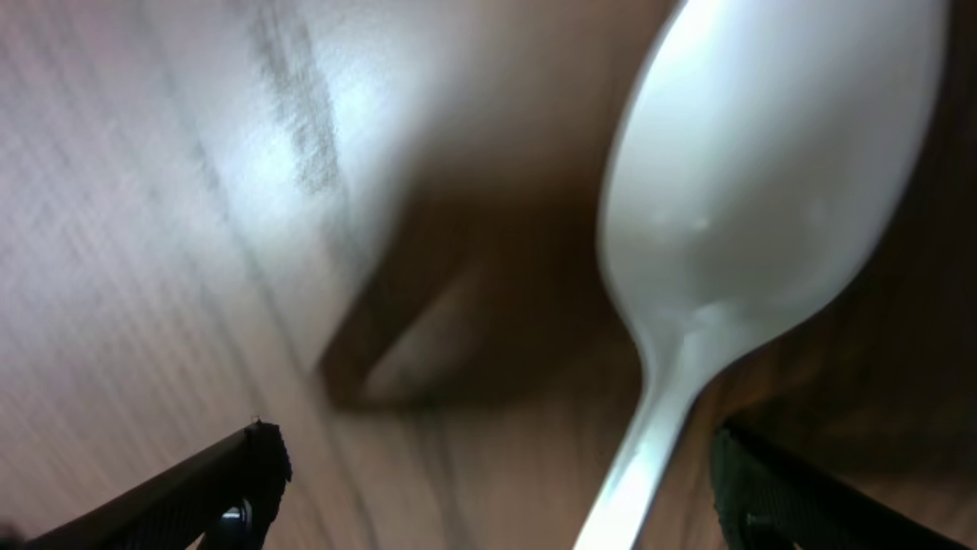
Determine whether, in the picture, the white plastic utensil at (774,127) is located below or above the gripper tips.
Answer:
Above
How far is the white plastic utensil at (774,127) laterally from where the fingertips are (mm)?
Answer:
Right 37 mm
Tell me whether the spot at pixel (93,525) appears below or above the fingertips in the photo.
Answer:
Below
